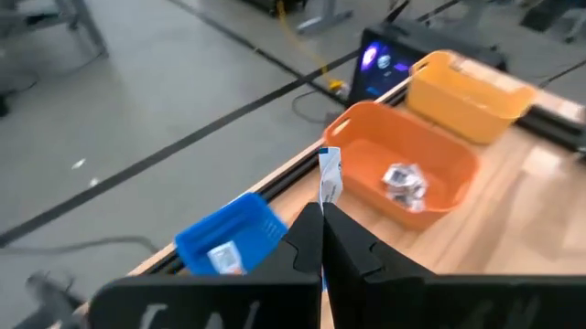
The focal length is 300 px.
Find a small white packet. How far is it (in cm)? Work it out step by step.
Location: (224, 255)
Endpoints: (214, 267), (240, 255)
Size in the image = √((240 - 214)² + (267 - 255)²) = 29 px
Real size ≈ 3.4 cm
Depth = focal length × real size / size in the image = 300 × 3.4 / 29 = 35.2 cm
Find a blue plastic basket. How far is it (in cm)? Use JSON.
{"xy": [244, 223], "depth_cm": 40.2}
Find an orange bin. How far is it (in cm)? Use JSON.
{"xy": [383, 137], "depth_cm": 50.9}
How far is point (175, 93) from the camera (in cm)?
193.9
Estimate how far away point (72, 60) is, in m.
2.106
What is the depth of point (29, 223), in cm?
128.8
